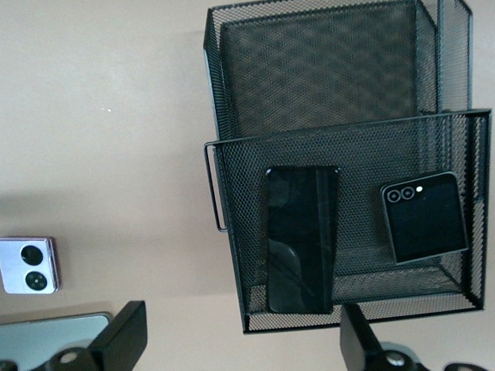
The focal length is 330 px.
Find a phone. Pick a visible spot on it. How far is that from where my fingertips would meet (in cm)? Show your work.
Where the fingertips would meet: at (246, 311), depth ≈ 16.4 cm
Phone: at (423, 208), depth ≈ 31.7 cm
Ahead = object depth - fingertip depth = 31.7 - 16.4 = 15.3 cm
Right of the fingertips ≈ 16.0 cm
Down from the fingertips ≈ -4.2 cm
Straight-line distance = √(ahead² + right² + down²) = √(15.3² + 16.0² + (-4.2)²) = 22.5 cm
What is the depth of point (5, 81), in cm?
43.1
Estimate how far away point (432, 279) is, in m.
0.38
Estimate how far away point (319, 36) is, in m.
0.41
